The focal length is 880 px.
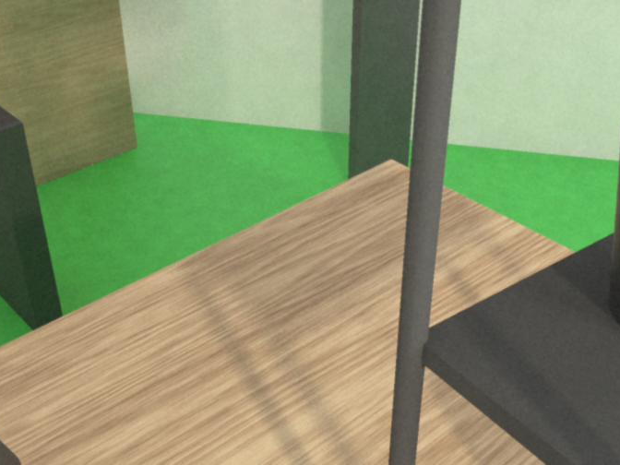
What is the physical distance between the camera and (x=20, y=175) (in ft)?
6.25

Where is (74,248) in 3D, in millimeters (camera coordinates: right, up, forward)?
(-664, -45, 2447)

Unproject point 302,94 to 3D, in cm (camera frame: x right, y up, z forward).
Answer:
(-2.7, 46.4, 295.9)

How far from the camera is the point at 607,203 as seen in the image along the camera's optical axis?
2637 mm

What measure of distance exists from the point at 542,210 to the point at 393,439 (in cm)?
217.5

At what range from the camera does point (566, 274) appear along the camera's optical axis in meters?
0.54

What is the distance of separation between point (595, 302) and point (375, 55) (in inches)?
79.82

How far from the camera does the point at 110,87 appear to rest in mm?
2748

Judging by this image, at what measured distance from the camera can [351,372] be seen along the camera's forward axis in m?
0.85

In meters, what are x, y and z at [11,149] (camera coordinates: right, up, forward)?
(-0.641, 0.180, 1.861)

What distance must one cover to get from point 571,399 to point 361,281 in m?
0.52

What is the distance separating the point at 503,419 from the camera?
44.9 centimetres

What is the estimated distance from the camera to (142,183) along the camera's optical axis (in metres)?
2.74

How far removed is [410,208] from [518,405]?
0.11 metres

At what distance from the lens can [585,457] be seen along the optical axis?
420 millimetres

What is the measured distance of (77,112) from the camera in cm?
270.6
